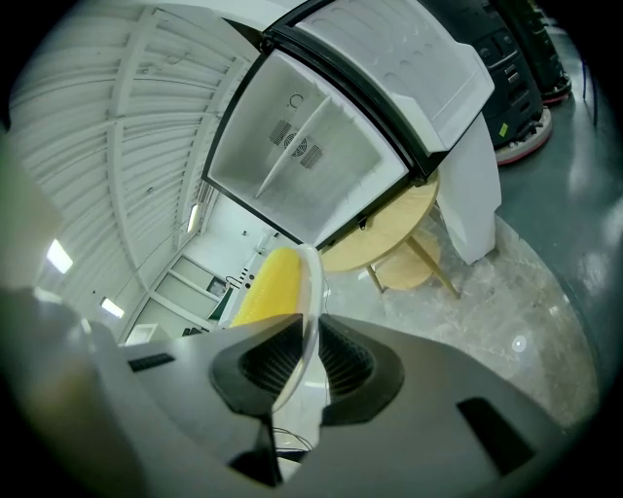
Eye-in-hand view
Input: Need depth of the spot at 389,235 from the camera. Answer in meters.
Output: 0.331
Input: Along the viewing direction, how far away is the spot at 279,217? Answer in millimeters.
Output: 482
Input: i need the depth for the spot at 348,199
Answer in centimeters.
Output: 48.5
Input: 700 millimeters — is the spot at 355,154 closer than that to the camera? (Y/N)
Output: Y
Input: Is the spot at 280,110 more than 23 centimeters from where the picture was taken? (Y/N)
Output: Y
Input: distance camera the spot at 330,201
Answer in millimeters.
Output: 606
